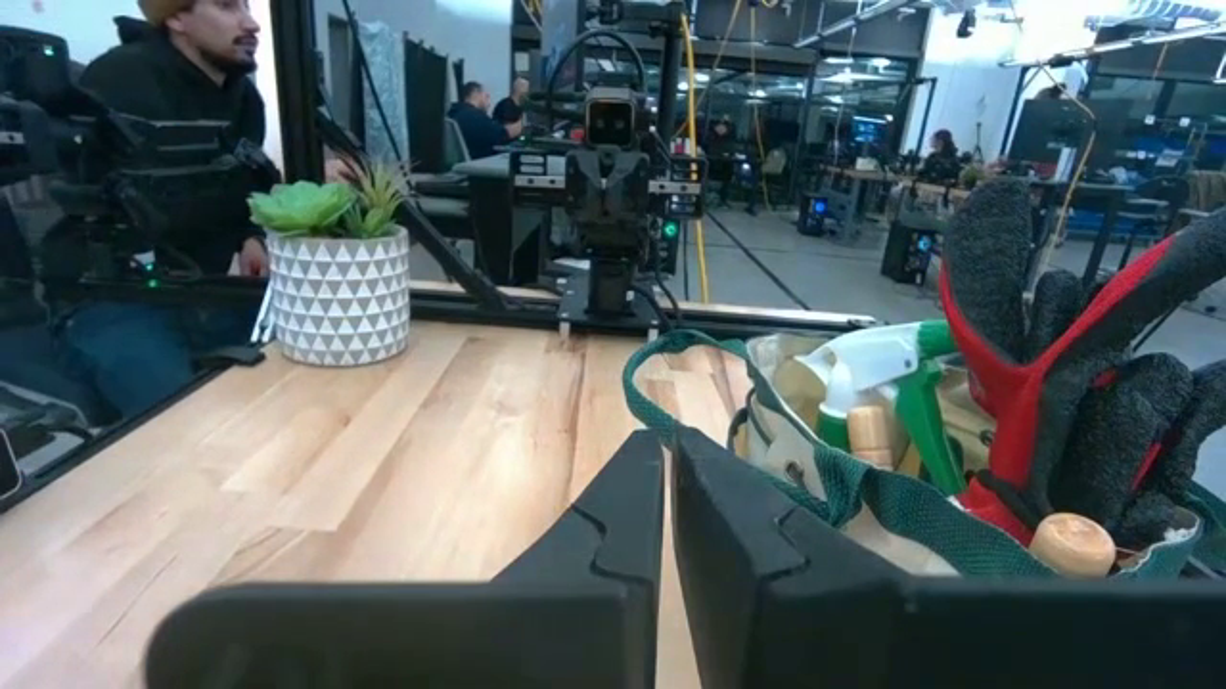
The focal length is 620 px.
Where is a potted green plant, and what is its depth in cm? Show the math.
Location: (338, 240)
Opposite edges: (326, 184), (361, 365)
Apparent span = √((361 − 326)² + (365 − 184)²) = 184 px
Actual span ≈ 17.6 cm
Distance = focal length × actual span / apparent span = 620 × 17.6 / 184 = 59.3 cm
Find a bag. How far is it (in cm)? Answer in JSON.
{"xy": [912, 527], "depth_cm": 19.7}
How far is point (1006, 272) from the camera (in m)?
0.234
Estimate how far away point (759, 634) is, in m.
0.062
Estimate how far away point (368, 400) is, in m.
0.542
